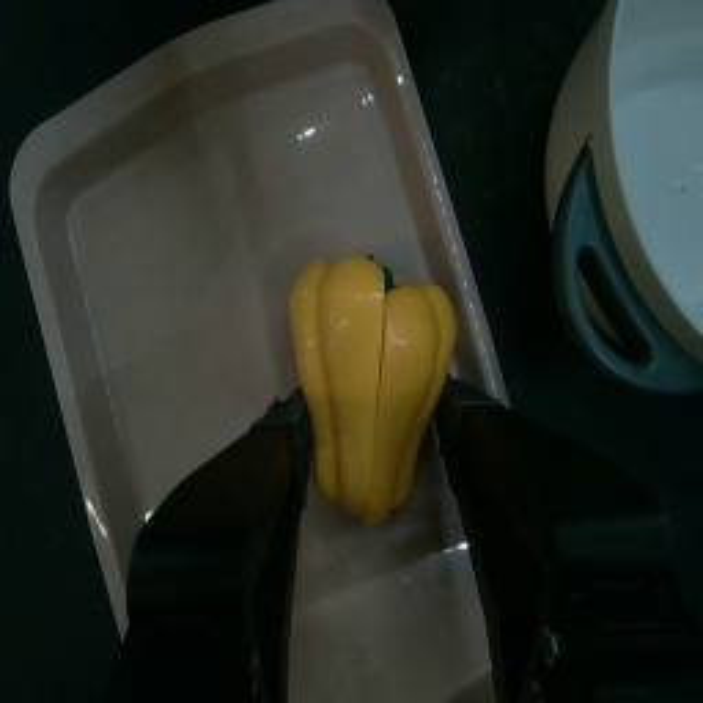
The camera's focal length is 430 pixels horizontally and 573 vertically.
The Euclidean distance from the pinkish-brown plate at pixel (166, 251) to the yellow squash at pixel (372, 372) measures 9 cm.
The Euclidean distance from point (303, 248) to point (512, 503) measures 10 cm.
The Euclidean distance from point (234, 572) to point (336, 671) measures 10 cm.
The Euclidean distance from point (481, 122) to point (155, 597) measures 16 cm.
